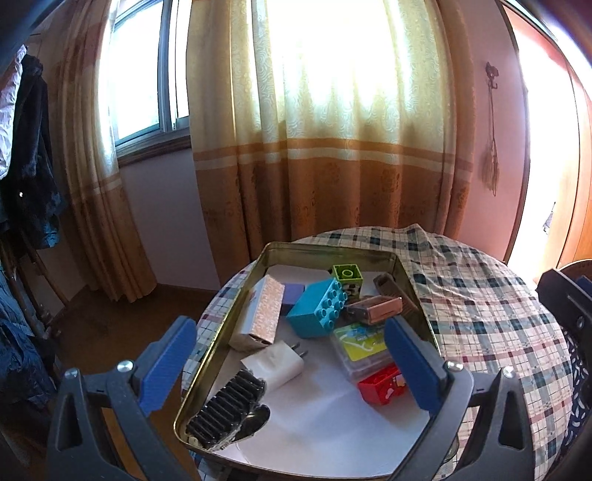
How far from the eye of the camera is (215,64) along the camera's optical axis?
49.4 cm

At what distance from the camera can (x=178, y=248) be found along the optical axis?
3.457 ft

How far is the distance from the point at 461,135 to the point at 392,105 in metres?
0.246

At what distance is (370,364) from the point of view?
0.178 metres

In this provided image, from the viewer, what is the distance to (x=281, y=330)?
0.240m

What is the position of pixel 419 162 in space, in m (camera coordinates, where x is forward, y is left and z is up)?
(0.615, -0.429, 0.299)

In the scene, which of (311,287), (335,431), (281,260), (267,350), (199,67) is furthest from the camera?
(199,67)

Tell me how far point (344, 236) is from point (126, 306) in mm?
1324

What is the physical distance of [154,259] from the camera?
1124 millimetres

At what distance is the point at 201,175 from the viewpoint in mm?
702

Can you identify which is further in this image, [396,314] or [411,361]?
[396,314]

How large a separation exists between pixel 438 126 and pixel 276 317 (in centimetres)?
71.5

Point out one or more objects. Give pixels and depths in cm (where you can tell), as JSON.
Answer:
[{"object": "plaid cloth", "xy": [492, 318]}, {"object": "black comb", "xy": [225, 407], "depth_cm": 12.2}, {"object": "metal tray", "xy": [222, 329], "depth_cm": 18.9}, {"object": "teal block", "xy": [314, 314], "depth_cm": 20.5}, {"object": "bright window", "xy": [140, 85]}]

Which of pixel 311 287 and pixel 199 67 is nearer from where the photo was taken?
pixel 311 287

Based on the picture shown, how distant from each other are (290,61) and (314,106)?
0.167 meters

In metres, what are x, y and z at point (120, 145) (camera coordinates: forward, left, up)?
(0.838, 0.890, 0.563)

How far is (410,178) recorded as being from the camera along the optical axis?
25.69 inches

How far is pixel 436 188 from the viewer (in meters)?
0.597
